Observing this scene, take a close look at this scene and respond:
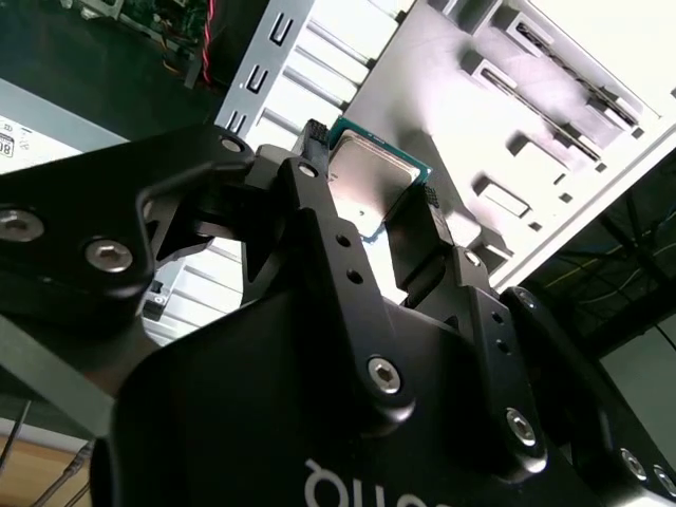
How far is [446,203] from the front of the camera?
10.18 inches

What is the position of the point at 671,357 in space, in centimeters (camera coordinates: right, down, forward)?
(98.7, 31.1, 121.6)

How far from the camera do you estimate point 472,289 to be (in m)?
0.108

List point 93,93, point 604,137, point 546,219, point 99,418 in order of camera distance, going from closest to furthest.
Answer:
point 99,418 < point 93,93 < point 604,137 < point 546,219

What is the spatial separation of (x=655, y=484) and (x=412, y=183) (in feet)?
0.346

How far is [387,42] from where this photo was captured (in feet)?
1.063

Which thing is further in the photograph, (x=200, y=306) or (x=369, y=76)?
(x=200, y=306)

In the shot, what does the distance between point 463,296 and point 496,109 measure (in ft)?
0.970

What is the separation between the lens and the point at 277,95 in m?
0.347

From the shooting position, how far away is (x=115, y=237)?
0.223 feet

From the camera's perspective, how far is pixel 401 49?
1.059ft

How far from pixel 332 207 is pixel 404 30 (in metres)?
0.268

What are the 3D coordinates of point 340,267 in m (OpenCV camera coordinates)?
(0.001, 0.003, 0.084)

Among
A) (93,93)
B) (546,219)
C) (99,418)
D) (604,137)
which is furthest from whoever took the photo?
(546,219)

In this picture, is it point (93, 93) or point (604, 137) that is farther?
point (604, 137)

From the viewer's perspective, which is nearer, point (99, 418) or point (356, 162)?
point (99, 418)

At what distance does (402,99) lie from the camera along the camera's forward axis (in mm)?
346

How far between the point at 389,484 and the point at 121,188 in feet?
0.223

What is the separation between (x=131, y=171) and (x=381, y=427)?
66 mm

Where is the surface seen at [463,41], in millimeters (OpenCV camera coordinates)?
(98, -161, 319)

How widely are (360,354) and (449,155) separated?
0.339 metres

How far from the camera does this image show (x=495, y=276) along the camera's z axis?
474 mm

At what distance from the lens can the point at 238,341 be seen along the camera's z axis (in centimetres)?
6.9
